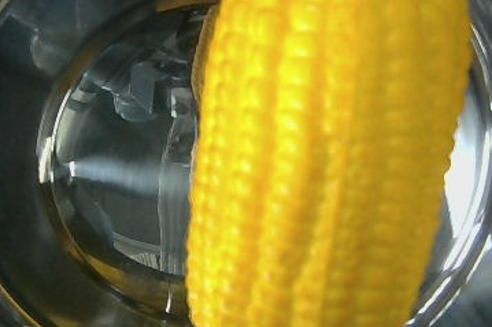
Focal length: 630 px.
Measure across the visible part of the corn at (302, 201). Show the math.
Actual size ≈ 4.7 cm
Endpoints: (194, 181), (436, 226)
Size in the image = √((436 − 194)² + (226 − 181)²) = 246 px
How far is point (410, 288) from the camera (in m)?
0.122
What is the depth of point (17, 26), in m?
0.186
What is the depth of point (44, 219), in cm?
22.2
